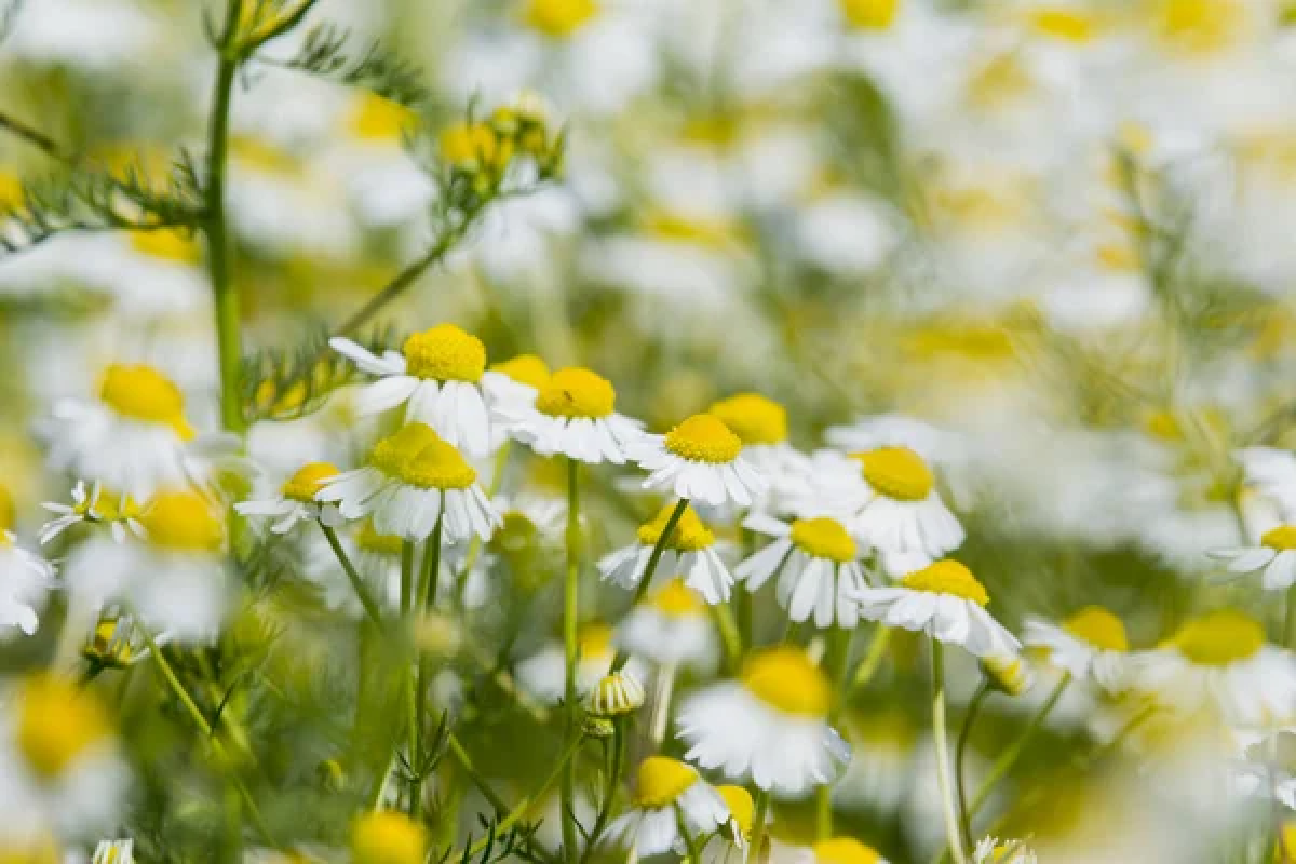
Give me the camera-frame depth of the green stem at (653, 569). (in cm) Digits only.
25.3
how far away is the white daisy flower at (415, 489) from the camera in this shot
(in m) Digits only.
0.253
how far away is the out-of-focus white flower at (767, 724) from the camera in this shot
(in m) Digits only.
0.242
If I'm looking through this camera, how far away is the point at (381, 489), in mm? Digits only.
253
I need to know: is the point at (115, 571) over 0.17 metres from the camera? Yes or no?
yes
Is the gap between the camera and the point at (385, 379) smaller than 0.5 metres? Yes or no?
yes
